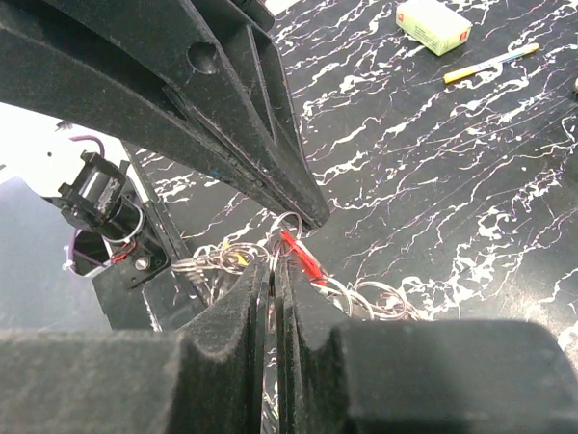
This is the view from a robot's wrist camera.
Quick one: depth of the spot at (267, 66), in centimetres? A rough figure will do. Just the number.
16
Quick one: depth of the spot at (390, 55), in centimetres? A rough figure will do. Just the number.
62
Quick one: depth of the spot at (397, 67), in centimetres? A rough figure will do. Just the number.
60
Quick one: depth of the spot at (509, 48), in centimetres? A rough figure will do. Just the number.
57
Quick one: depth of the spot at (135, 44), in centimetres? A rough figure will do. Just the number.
9
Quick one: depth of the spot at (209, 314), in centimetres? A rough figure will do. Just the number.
9
